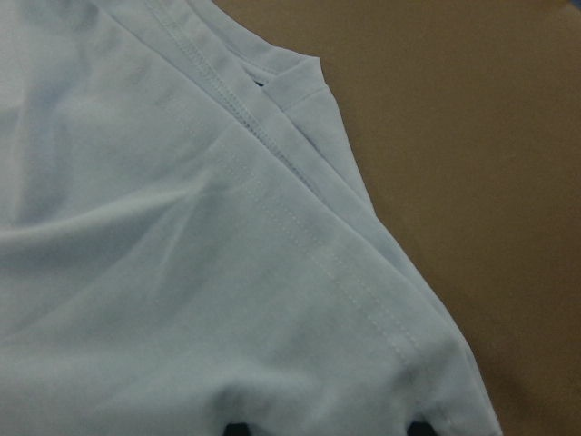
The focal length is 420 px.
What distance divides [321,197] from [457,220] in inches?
2.26

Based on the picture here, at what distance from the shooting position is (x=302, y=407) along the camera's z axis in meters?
0.154

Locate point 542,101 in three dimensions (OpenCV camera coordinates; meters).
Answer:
(0.114, -0.053, 0.191)

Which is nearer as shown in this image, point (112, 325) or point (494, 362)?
point (494, 362)

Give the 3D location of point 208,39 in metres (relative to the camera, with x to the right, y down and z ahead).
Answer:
(-0.045, -0.096, 0.227)

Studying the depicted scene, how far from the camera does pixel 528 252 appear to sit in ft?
0.549

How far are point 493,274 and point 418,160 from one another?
0.190 ft

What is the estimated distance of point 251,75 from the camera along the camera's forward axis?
0.216 meters

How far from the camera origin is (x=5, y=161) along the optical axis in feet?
0.706

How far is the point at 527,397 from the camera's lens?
149 mm

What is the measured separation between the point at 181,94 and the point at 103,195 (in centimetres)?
6.4

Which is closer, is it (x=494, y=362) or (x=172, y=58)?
(x=494, y=362)

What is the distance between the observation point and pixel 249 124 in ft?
0.667

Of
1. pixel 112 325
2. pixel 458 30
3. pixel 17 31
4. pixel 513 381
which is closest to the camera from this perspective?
pixel 513 381

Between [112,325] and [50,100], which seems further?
[50,100]

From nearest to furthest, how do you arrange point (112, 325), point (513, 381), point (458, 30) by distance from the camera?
point (513, 381) → point (112, 325) → point (458, 30)

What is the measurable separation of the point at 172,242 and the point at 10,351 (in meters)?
0.081

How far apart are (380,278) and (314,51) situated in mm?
124

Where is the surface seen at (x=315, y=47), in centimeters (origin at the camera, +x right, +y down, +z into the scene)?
(1.2, -8.8, 21.9)

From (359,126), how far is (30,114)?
6.69 inches

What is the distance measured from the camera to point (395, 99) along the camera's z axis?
0.201 meters

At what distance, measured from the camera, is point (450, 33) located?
0.212m

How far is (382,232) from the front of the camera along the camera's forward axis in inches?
6.90
